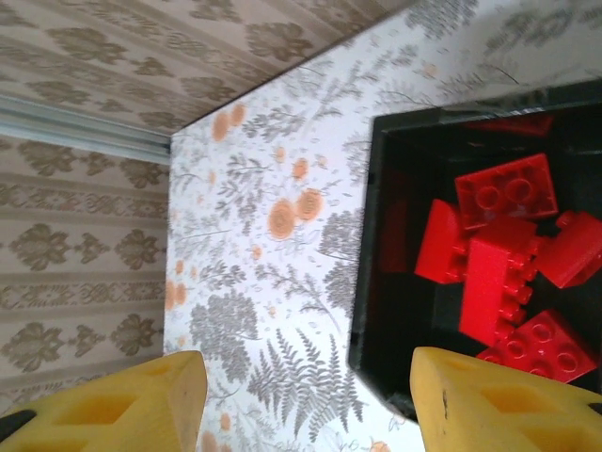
the black tray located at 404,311 left/right of gripper - right
the small red lego located at 444,249 left/right of gripper - right
the small red lego located at 444,249 distance along gripper axis - 119 mm
distance camera to the black tray - 225 mm
